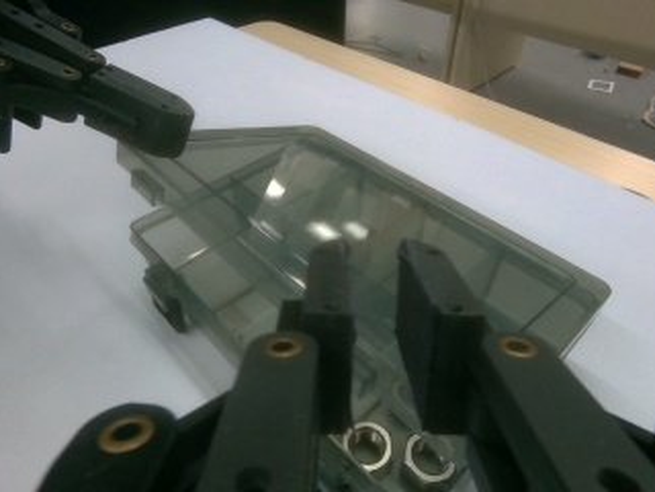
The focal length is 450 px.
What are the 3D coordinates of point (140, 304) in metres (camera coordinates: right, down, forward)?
(-0.104, 0.033, 0.248)

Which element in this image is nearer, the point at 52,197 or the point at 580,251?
the point at 580,251

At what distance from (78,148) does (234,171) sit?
0.183 m

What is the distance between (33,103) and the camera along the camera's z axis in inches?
6.52

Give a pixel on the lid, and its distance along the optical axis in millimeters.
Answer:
(377,255), 239 millimeters

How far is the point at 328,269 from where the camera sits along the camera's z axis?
90 mm

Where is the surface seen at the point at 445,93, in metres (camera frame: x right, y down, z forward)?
(0.128, -0.165, 0.480)

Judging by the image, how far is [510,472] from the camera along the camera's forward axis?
0.210ft

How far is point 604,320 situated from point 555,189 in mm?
118

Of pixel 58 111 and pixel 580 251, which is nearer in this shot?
pixel 58 111

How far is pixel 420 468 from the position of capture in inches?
7.05

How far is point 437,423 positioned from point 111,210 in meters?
0.290

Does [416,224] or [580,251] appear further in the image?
[580,251]

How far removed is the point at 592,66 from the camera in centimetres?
205.5

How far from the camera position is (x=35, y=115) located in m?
0.200

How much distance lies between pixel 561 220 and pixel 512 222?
1.33 inches

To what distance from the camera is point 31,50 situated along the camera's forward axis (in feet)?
0.592

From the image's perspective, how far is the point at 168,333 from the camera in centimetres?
23.5
